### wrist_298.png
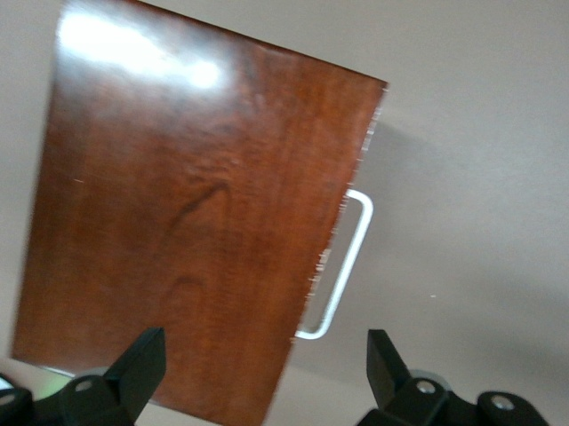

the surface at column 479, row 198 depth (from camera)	18.9 inches.
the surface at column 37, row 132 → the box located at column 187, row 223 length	14.9 inches.
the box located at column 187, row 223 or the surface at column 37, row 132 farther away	The surface at column 37, row 132.
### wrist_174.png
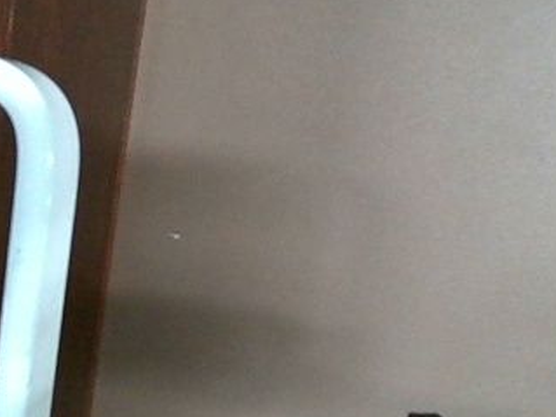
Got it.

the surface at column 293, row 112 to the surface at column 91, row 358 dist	5.3 inches.
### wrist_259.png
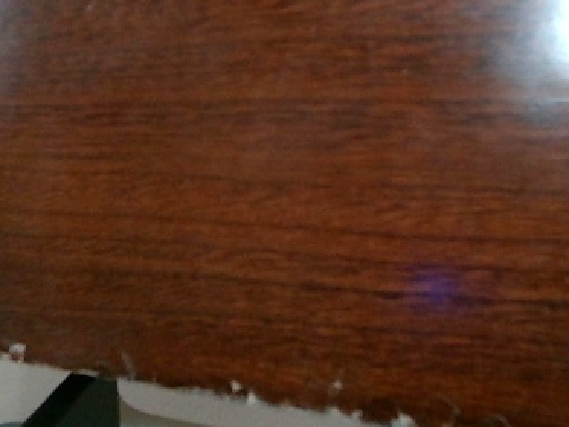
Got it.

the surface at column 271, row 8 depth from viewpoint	4.0 inches.
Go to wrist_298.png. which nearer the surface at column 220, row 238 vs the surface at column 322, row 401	The surface at column 220, row 238.
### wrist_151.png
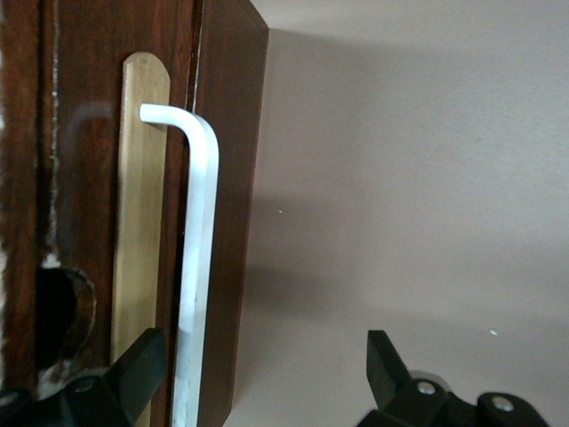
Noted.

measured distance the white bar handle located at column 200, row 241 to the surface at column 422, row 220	7.3 inches.
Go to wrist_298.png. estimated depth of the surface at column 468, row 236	19.4 inches.
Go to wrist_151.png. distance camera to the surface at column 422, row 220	10.4 inches.
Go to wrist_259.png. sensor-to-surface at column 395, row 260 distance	3.7 inches.
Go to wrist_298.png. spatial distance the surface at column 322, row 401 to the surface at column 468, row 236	13.7 inches.
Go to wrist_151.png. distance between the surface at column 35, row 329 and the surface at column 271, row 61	9.7 inches.
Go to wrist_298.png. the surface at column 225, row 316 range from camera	12.2 inches.
